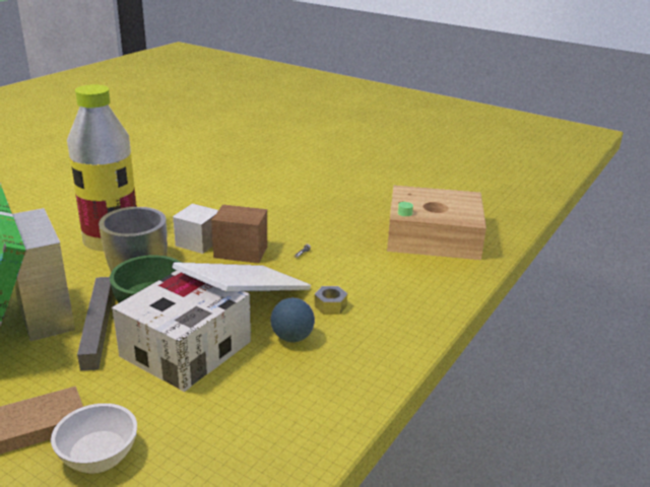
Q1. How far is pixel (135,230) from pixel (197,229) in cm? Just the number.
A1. 6

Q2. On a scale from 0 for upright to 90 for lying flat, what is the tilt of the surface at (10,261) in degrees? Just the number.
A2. 0

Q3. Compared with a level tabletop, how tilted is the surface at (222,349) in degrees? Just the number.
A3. 90

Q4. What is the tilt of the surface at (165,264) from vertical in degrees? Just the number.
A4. 8

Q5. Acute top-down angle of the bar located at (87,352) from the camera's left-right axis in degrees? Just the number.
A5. 81

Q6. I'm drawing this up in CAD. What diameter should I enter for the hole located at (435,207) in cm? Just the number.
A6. 3

